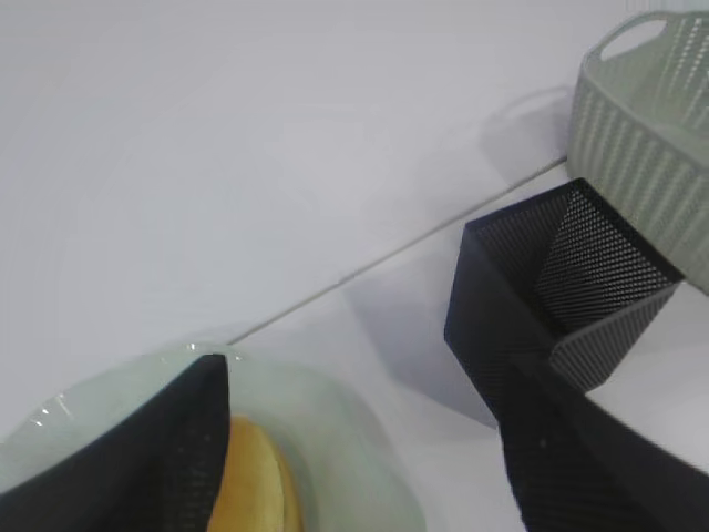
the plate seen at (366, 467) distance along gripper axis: 4.3 inches
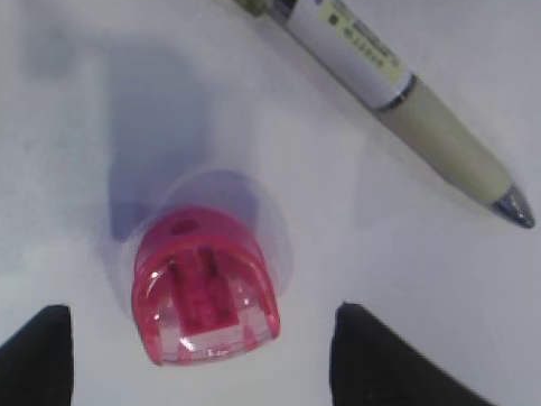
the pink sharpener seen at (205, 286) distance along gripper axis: 0.8 inches
